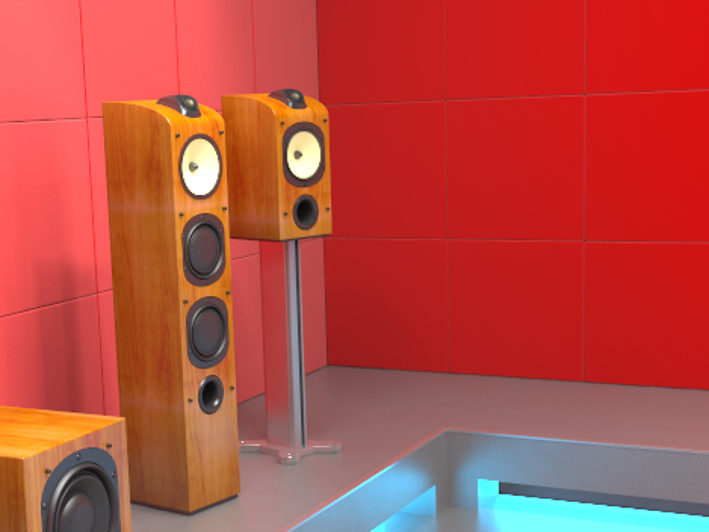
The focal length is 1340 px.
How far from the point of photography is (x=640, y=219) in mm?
4666

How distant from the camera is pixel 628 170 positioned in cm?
466

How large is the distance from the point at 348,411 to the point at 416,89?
1247 millimetres

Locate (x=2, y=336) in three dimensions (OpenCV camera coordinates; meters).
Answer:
(-0.92, 0.18, 3.43)

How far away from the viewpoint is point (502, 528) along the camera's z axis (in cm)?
400

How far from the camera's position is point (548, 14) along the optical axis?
471 cm

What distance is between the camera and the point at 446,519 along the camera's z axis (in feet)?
13.4

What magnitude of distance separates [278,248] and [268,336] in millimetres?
268

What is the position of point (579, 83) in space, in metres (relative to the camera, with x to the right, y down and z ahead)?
(0.76, -0.62, 4.70)

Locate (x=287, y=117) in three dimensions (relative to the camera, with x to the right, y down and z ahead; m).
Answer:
(-0.19, -0.41, 3.73)

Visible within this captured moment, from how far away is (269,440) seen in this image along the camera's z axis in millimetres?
3970

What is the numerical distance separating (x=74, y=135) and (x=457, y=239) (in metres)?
1.72

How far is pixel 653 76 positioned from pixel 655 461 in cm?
137

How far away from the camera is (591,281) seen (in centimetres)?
476

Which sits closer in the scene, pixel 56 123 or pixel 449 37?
pixel 56 123

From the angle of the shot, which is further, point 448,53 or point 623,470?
point 448,53

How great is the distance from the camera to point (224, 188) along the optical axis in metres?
3.39

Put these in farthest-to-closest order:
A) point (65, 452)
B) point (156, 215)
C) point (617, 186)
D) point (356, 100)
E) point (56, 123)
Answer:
point (356, 100)
point (617, 186)
point (56, 123)
point (156, 215)
point (65, 452)

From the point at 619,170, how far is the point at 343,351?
4.10 feet

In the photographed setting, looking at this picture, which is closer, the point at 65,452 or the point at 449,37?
the point at 65,452

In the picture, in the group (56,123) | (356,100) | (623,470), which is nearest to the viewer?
(56,123)

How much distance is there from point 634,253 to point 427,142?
2.75 feet

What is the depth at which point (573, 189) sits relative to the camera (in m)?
4.75
